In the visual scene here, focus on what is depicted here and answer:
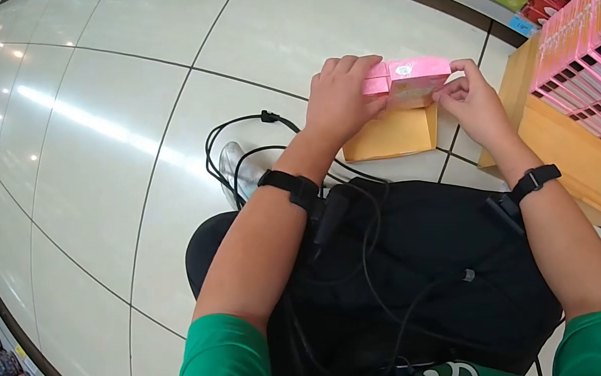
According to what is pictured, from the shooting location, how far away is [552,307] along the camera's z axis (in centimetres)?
30.9

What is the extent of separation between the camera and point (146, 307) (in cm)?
69.8

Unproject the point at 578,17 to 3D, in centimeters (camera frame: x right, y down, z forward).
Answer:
(35.6, -25.8, 24.5)

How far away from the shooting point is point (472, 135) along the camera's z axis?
0.359 metres

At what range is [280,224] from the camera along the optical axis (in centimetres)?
33.2

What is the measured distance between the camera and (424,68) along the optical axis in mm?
358

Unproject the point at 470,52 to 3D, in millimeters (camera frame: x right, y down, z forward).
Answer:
(338, -297, 532)

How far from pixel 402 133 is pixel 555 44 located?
32.5cm

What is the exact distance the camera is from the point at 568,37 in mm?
272

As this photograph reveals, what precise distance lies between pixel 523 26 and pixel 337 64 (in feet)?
1.238

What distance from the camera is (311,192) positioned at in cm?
36.7

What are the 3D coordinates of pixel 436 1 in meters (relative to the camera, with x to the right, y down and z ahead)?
(0.258, -0.408, 0.525)

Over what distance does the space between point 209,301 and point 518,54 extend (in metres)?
0.658

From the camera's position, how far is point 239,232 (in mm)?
332

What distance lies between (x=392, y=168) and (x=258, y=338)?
0.378m

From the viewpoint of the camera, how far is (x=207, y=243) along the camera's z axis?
1.361 feet
